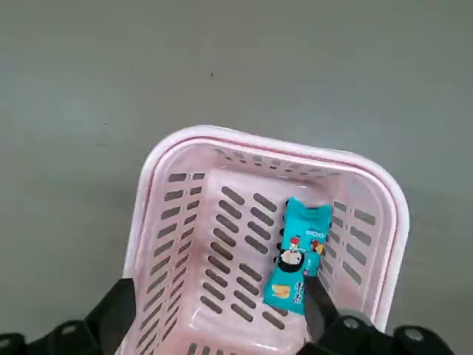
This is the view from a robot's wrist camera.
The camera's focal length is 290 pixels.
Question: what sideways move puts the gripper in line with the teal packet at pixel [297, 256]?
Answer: Something like 76 mm to the right.

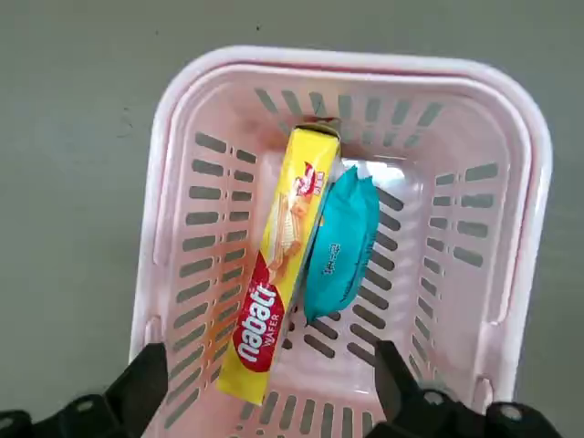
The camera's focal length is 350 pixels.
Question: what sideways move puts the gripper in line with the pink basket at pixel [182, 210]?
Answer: Something like 57 mm to the left.

